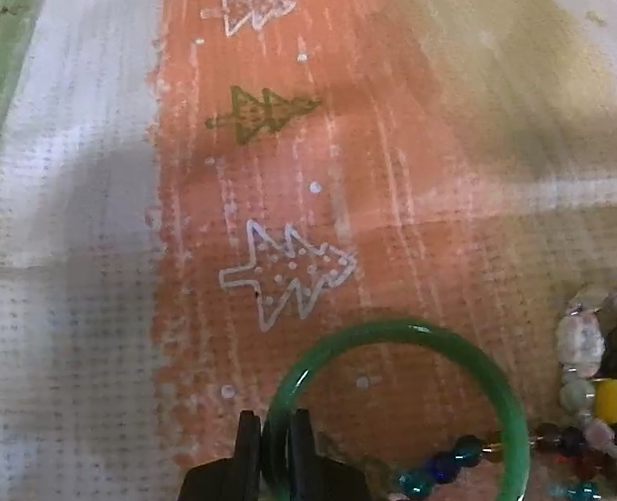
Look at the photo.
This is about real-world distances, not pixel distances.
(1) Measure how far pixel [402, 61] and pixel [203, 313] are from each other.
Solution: 13.3cm
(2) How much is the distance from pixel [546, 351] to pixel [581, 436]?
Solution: 3.0cm
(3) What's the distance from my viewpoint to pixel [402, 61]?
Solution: 19.5cm
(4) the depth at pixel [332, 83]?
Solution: 18.7cm
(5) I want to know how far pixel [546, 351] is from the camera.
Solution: 14.1cm
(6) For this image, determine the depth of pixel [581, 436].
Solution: 12.7cm
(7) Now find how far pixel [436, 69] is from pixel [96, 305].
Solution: 16.1cm
